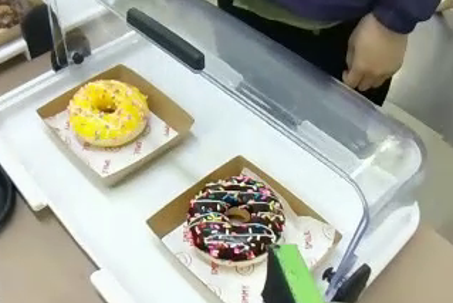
Query: For my depth test, please say which of the chocolate donut at (x=237, y=219) and the yellow donut at (x=108, y=110) is the farther object. Format: JSON
Result: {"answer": "yellow donut"}
Query: Could you tell me the width of the chocolate donut at (x=237, y=219) in metres? Round it. Format: JSON
Result: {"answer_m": 0.09}
Query: 0.2 m wide hole, the yellow donut at (x=108, y=110) pass or not
Format: JSON
Result: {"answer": true}
Query: Based on this photo, what's the distance between the yellow donut at (x=108, y=110) and the chocolate donut at (x=237, y=219) in metres? Round it. Format: JSON
Result: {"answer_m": 0.21}
